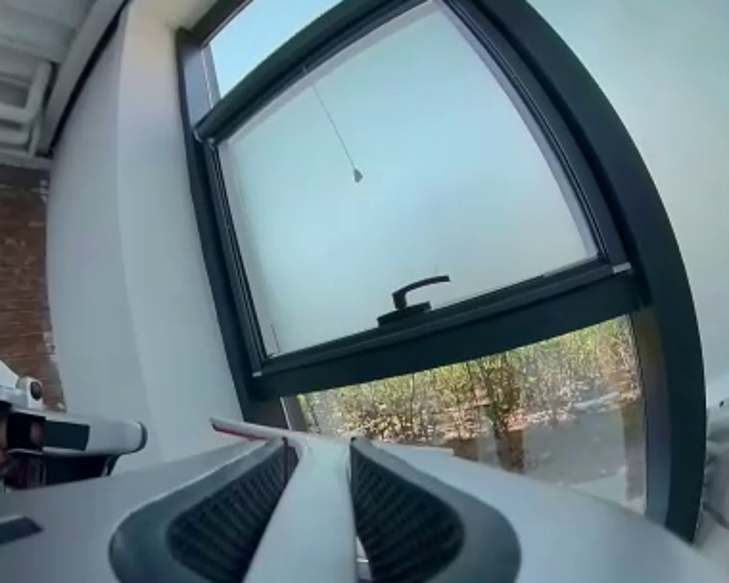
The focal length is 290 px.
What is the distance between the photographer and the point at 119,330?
1.750 ft

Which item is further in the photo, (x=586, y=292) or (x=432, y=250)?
(x=432, y=250)

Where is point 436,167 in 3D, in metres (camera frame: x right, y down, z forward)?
(0.161, -0.269, 0.608)

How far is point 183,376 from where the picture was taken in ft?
1.921

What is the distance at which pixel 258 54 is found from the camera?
82.5 centimetres

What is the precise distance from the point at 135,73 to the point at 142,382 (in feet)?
3.294

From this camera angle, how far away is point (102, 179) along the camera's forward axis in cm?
58.9

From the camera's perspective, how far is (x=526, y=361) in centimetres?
56.3

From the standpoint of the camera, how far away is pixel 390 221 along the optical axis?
0.654 meters

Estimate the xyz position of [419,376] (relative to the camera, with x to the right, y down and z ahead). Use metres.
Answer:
(0.127, 0.194, 0.650)

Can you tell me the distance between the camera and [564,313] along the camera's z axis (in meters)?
0.464

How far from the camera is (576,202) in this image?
1.531ft

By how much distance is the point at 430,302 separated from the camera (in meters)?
0.598

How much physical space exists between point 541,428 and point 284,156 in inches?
36.92

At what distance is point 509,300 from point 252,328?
1.980 feet

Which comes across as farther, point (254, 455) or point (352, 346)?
point (352, 346)

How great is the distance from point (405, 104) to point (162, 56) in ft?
3.326

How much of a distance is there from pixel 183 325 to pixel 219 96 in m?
0.887

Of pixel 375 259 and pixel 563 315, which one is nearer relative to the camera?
pixel 563 315

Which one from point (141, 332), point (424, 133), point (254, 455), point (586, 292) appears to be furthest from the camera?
point (424, 133)

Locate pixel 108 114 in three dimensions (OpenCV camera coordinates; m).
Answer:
(-0.766, -0.562, 0.601)

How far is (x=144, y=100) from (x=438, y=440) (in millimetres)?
1312

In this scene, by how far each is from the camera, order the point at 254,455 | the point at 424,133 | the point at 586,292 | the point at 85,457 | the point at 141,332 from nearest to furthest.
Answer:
the point at 254,455, the point at 85,457, the point at 586,292, the point at 141,332, the point at 424,133
